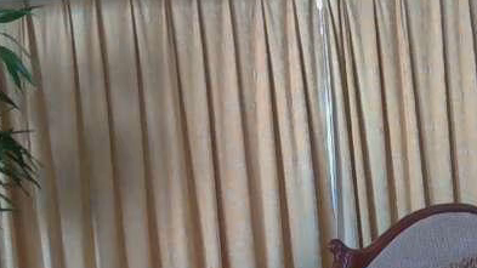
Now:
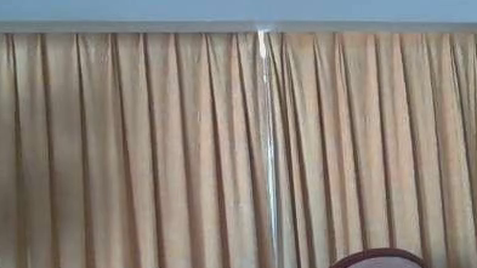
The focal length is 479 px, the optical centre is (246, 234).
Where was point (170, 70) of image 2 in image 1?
[225, 27]
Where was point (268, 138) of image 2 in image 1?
[326, 94]
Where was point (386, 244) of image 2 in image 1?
[451, 200]
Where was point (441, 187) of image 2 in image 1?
out of view
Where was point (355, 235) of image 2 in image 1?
[417, 193]
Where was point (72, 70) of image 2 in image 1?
[127, 32]
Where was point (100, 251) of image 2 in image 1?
[161, 213]
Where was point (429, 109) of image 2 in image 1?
out of view
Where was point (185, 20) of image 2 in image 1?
out of view
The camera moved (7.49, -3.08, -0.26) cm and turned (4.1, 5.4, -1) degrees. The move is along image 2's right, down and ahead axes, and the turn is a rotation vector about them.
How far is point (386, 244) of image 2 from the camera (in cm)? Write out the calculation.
In image 1: (451, 200)
Lens distortion: small
Corrected for the turn = (451, 200) rotated by (-4.1, -5.4, 1) degrees = (399, 238)
Disparity in x = 399 - 386 = 13 px
Pixels from centre = 399 - 246 = 153 px
Depth = (focal length * move right - pixels from centre * move ahead) / disparity = (479 * 7.49 - 153 * (-0.26)) / 13 = (3587.71 - (-39.78)) / 13 = 3627.49 / 13 = 279.0 cm
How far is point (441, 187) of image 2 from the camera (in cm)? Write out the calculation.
In image 1: out of view, so can't triangulate
Depth by eye: about 286.9 cm
